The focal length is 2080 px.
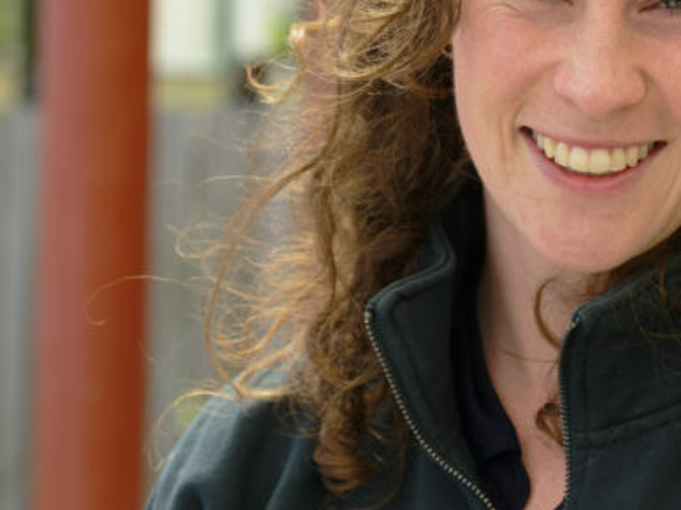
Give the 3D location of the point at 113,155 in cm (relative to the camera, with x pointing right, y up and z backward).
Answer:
(-52, 23, -477)

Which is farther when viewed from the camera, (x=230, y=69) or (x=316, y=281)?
(x=230, y=69)

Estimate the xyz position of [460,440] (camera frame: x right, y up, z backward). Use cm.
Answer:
(10, -15, -171)

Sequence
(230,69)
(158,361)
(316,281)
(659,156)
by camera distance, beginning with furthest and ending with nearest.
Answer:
(230,69) → (158,361) → (316,281) → (659,156)

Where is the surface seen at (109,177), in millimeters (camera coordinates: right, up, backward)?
(-529, 177, -4767)

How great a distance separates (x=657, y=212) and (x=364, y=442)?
33 centimetres

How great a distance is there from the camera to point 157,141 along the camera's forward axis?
6.62m

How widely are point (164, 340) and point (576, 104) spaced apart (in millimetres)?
5007

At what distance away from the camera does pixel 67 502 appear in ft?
15.6

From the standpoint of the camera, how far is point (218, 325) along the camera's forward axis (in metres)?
2.21

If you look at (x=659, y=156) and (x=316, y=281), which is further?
(x=316, y=281)

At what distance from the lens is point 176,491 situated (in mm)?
1807

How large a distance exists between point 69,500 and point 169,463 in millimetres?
2945

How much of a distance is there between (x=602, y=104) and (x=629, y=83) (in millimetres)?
26

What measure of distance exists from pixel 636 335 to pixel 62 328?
10.6 ft

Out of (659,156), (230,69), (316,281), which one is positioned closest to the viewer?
(659,156)

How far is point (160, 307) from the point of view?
21.3 ft

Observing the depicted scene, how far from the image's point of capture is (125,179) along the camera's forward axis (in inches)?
189

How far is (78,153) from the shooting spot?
4.77 meters

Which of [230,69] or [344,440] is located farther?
[230,69]

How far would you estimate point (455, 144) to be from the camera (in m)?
1.89

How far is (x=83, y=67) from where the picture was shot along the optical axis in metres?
4.76

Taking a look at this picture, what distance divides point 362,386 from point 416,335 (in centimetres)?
8
